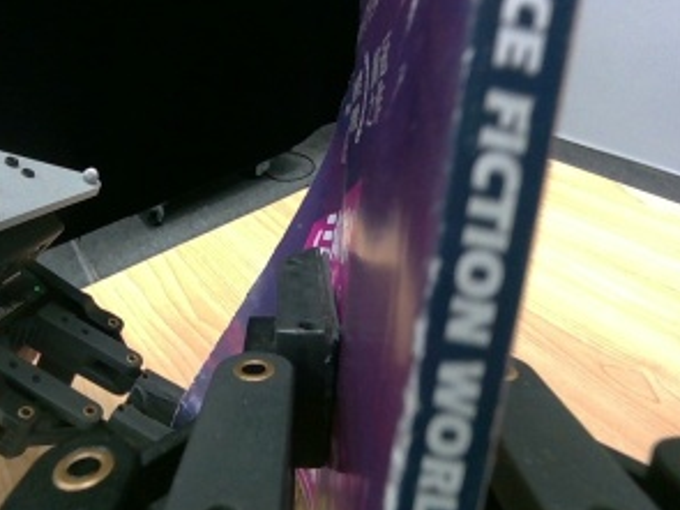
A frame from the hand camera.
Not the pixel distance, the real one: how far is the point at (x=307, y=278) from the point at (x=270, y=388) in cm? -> 4 centimetres
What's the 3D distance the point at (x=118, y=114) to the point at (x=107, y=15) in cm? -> 23 centimetres
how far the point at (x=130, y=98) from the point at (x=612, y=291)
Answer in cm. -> 119 centimetres
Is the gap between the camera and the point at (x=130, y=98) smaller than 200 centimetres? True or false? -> True
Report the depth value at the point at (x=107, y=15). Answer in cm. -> 108 centimetres
